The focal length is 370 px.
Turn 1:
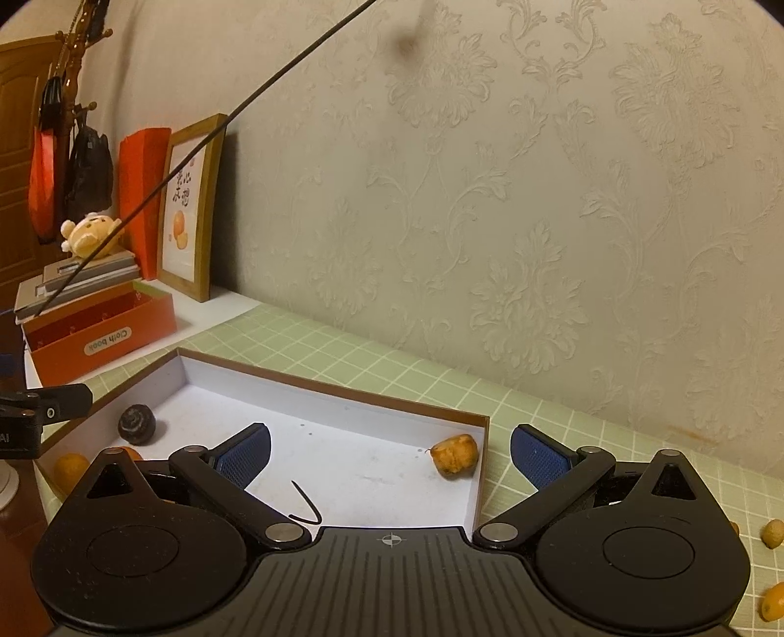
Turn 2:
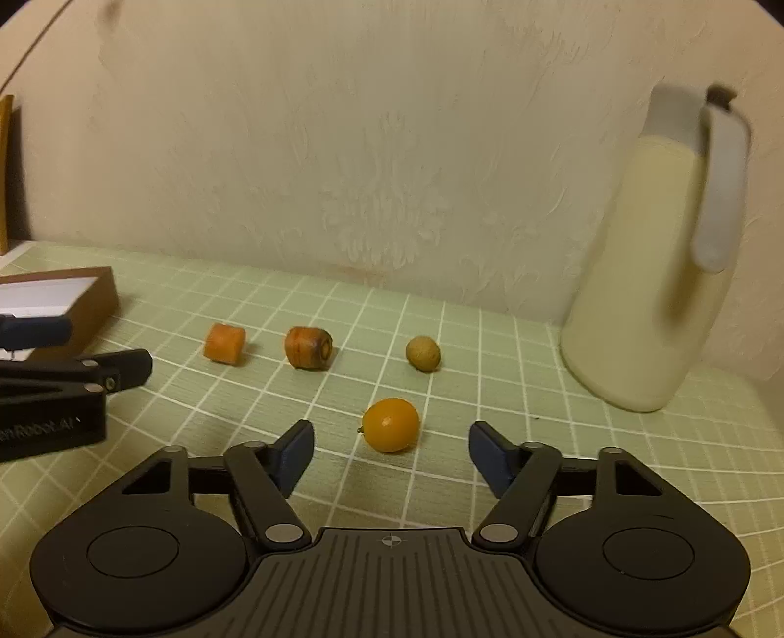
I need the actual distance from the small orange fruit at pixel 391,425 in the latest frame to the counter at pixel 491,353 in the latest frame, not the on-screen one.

146 mm.

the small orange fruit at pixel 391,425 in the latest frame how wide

35 mm.

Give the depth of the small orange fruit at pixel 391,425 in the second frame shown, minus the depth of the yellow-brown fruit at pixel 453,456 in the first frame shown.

-59 mm.

